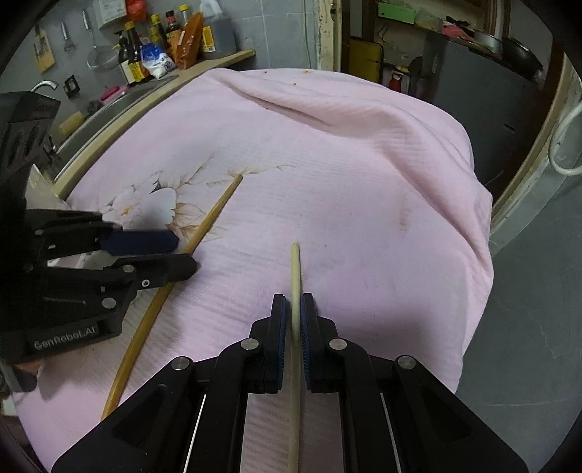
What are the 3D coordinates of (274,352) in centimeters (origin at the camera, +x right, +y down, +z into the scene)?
(-0.5, 4.1, 7.7)

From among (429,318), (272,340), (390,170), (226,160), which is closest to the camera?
(272,340)

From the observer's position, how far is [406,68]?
1.04 meters

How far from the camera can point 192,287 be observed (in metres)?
0.13

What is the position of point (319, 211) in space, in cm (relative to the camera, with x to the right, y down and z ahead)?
(2.1, -2.2, 15.1)

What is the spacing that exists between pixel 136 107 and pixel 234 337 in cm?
52.9

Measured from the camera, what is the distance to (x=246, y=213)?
6.21 inches

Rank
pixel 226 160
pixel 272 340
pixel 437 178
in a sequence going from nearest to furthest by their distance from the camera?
pixel 272 340
pixel 437 178
pixel 226 160

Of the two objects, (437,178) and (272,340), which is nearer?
(272,340)

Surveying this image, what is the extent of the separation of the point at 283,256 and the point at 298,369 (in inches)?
2.65

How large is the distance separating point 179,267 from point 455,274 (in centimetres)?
17.7

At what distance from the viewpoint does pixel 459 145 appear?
18.8 cm

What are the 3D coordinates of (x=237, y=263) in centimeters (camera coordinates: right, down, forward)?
(-3.2, 1.3, 13.8)

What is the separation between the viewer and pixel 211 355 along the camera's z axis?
109 millimetres

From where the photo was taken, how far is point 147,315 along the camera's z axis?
0.12 metres

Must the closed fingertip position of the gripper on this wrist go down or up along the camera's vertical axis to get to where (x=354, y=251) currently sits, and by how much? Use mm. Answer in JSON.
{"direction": "up", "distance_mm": 31}

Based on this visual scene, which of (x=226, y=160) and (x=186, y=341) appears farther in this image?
(x=226, y=160)

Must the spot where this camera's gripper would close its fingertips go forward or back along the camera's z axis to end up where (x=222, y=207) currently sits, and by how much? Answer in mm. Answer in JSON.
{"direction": "forward", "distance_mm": 33}

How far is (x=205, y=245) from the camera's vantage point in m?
0.15

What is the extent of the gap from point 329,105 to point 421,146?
0.09 m

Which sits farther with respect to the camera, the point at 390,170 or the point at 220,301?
the point at 390,170

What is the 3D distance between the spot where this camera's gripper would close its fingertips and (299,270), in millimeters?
21

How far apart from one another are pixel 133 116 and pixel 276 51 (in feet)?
1.50

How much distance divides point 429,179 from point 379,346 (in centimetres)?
12.2

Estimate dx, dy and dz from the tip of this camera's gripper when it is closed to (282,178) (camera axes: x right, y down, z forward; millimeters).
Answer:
(-6, -87, 42)

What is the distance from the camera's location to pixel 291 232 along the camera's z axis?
0.476 ft

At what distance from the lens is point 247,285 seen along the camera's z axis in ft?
0.43
